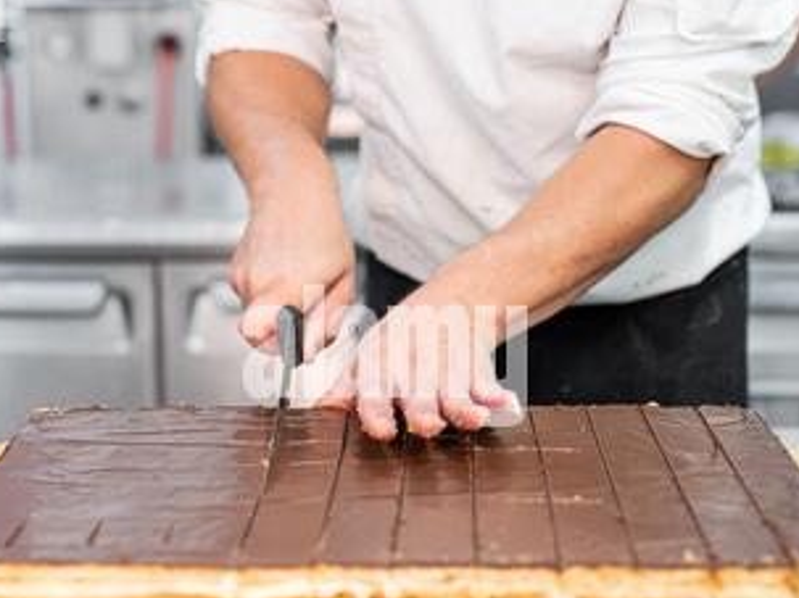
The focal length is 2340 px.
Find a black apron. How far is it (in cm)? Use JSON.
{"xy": [628, 343], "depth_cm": 204.0}
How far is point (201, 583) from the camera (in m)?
1.46
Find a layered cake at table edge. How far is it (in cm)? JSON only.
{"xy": [396, 533], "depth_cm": 149.8}
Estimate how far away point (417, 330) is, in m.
1.70
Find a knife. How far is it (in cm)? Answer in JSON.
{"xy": [291, 349], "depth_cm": 176.0}
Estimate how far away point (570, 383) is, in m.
2.06
